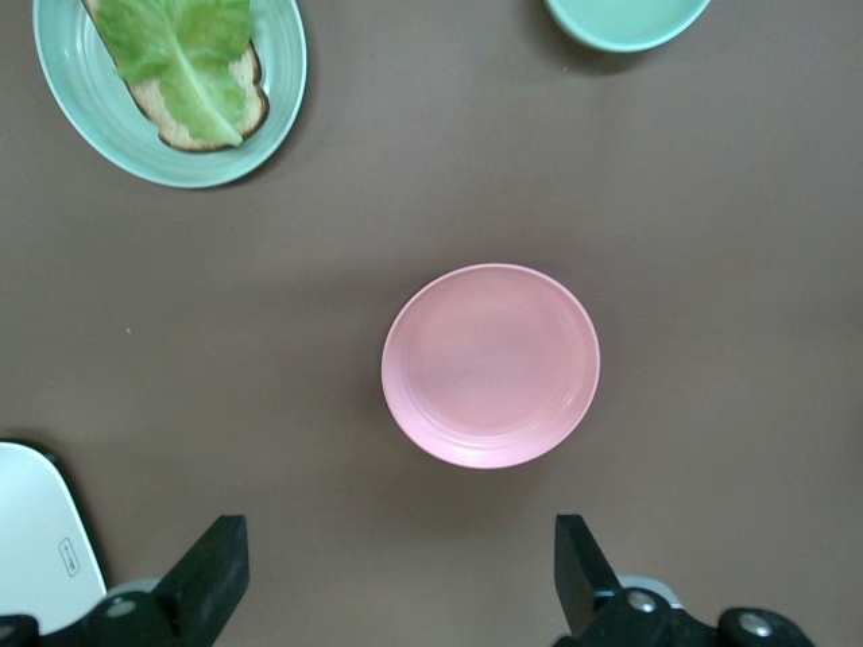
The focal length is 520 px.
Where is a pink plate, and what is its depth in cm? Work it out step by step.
Location: (491, 365)
Edges: (382, 366), (599, 366)
Apparent size = 599 − 382 = 217 px
Actual size ≈ 19.8 cm
Depth = focal length × actual size / apparent size = 520 × 19.8 / 217 = 47.4 cm
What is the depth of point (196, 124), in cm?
39.7
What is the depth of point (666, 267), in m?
0.476
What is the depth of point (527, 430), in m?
0.508
